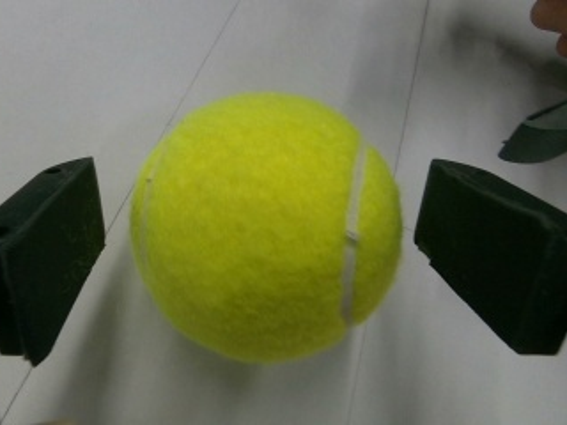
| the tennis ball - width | 5.7 cm |
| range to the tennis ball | 6.8 cm |
